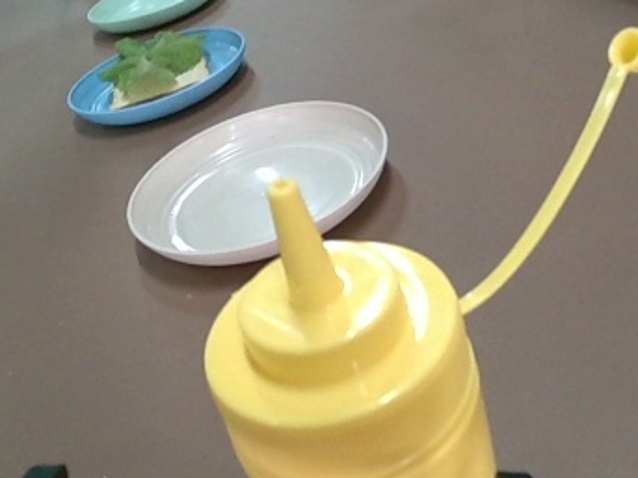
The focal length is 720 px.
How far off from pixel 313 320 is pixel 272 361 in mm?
12

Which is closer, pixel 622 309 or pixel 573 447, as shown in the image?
pixel 573 447

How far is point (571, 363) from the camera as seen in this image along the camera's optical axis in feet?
1.13

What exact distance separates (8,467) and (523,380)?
27.4 cm

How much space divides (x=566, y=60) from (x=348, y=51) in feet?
0.76

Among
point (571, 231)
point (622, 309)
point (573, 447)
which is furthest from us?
point (571, 231)

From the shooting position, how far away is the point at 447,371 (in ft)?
0.49

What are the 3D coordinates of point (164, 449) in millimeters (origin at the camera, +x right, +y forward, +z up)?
(-79, 370, -107)

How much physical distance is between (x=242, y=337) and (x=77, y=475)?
25.9 cm

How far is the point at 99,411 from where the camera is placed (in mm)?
405

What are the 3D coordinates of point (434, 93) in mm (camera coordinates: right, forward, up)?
(98, 608, 124)

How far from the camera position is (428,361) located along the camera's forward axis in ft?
0.48

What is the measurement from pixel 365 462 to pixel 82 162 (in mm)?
597

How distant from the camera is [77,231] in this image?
57.8cm

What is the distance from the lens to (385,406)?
142 mm

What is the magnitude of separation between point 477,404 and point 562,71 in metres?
0.48

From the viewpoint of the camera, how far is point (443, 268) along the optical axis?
1.392 feet

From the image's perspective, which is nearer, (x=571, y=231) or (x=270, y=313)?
(x=270, y=313)

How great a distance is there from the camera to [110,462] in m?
0.37

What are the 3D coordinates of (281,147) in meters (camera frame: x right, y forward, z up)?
(-0.030, 0.585, 0.074)

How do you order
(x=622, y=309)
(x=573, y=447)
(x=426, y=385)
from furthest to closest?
(x=622, y=309) → (x=573, y=447) → (x=426, y=385)

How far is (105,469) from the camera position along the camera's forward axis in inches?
14.54

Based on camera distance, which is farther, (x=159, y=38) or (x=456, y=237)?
(x=159, y=38)
